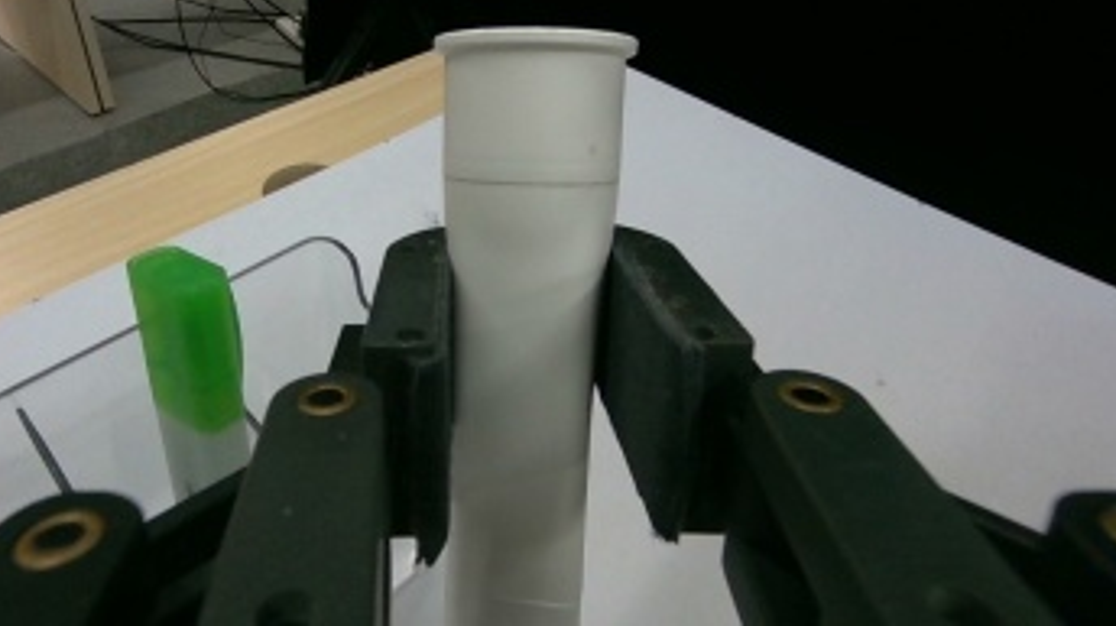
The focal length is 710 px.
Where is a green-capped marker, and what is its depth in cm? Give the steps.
Location: (186, 361)
Edge pixels: (151, 377), (243, 357)
Size in pixels = √((243 - 151)² + (377 - 357)²) = 94 px
Real size ≈ 2.2 cm
Distance = focal length · real size / size in pixels = 710 · 2.2 / 94 = 16.6 cm
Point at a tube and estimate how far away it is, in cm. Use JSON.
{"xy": [527, 319], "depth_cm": 8.9}
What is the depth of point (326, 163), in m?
0.436
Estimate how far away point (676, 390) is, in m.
0.074
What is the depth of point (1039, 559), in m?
0.061
